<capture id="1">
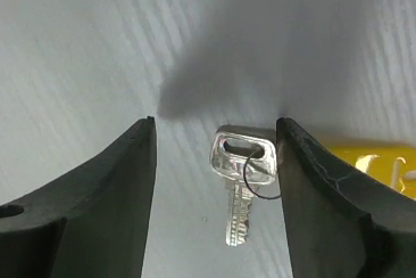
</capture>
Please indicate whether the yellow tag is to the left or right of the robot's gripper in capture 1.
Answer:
Right.
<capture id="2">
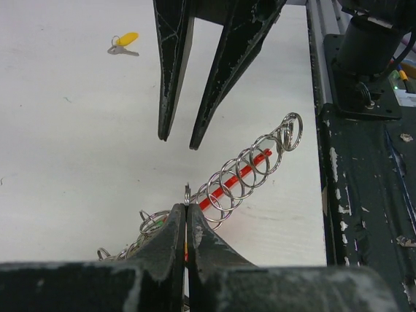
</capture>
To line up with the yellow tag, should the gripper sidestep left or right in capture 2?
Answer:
Left.
